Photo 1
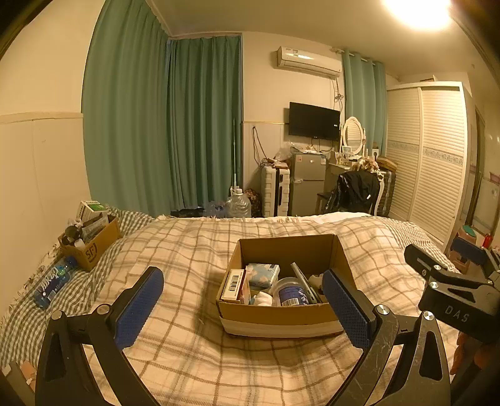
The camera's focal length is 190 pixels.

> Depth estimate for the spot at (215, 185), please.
242.8 centimeters
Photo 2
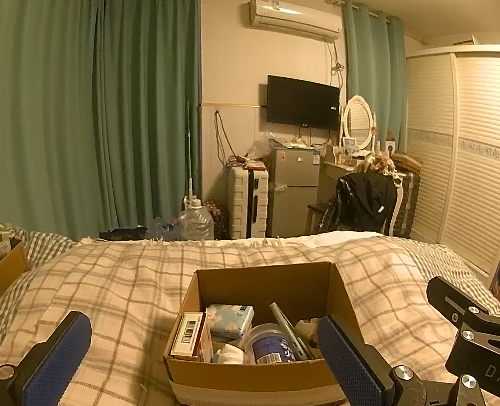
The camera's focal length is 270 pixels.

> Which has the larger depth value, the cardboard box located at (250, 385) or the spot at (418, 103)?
The spot at (418, 103)
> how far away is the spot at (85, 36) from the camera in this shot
165.2 centimeters
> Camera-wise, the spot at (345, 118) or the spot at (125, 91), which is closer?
The spot at (125, 91)
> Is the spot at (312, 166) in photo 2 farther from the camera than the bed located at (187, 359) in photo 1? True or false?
True
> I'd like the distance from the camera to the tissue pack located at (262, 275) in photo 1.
37.9 centimeters
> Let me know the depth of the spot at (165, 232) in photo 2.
191.9 centimeters
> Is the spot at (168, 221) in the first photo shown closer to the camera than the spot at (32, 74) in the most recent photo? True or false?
True
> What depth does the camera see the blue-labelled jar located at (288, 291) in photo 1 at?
31.8 centimeters
